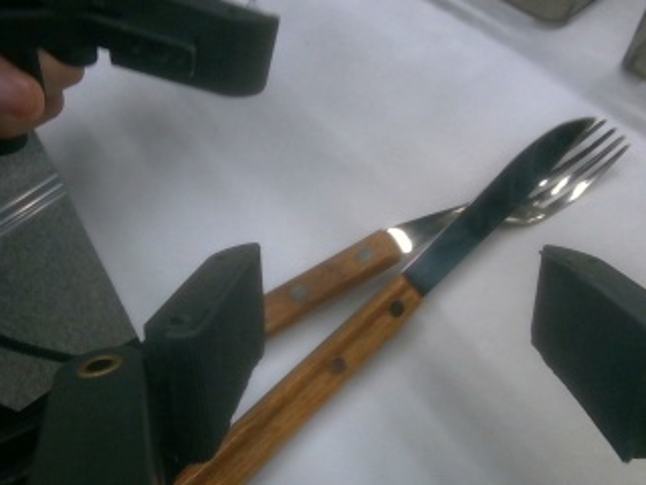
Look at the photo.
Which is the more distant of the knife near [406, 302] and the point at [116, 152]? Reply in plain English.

Farther: the point at [116, 152]

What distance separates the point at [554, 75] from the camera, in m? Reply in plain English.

I'd say 0.203 metres.

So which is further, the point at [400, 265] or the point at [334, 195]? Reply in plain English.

The point at [334, 195], it's more distant.

